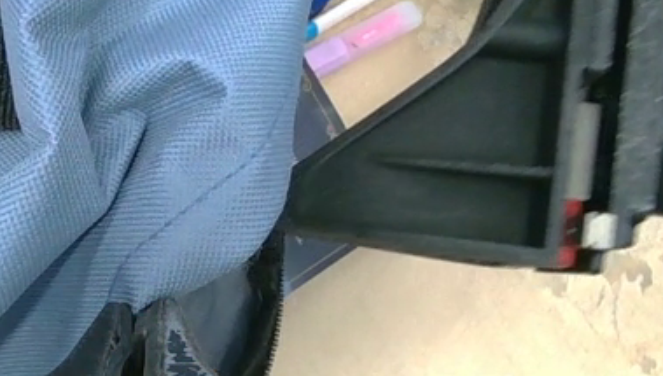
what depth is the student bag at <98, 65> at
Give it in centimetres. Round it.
14 cm.

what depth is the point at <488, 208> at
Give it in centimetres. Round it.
22 cm.

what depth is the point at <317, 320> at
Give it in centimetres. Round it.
50 cm.

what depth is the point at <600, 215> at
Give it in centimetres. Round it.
21 cm.

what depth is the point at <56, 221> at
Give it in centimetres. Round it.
13 cm.

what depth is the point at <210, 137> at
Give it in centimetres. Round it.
14 cm.

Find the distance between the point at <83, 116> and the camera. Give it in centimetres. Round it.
14 cm.

